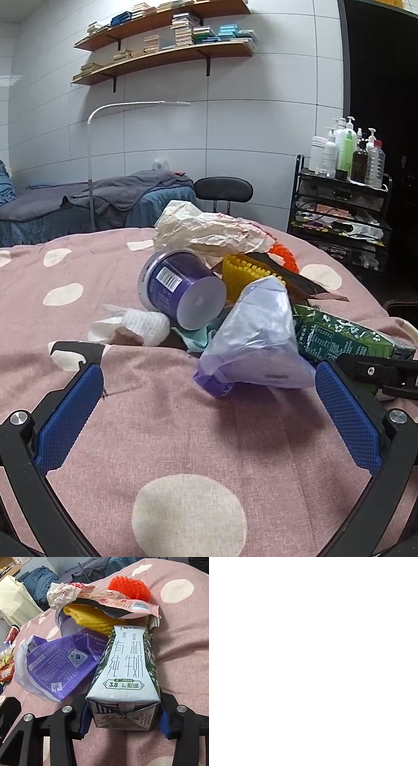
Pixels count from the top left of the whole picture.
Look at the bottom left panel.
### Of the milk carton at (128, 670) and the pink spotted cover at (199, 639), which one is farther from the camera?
The pink spotted cover.

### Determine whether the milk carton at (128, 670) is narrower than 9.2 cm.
Yes.

